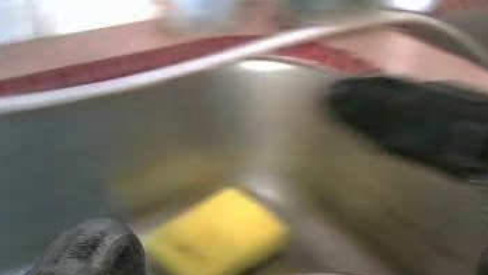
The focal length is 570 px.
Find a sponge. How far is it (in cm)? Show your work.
Pixel: (229, 233)
Edges: (166, 271), (267, 210)
Span in the image = √((267 - 166)² + (271 - 210)²) = 118 px
Physical span ≈ 9.5 cm
Distance = focal length · physical span / span in the image = 570 · 9.5 / 118 = 45.9 cm
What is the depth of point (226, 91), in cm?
41.5
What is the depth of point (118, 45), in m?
0.404
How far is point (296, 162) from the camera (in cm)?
45.1
